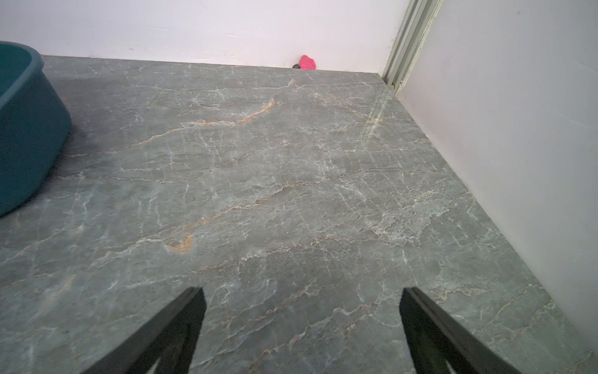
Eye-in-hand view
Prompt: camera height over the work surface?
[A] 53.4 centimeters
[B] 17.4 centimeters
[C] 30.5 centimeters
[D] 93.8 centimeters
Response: B

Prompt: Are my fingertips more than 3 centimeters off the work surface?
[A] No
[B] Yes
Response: B

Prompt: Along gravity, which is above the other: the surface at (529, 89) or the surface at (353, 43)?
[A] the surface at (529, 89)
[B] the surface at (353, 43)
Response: A

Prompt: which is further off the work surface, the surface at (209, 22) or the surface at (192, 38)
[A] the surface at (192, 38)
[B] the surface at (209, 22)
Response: B

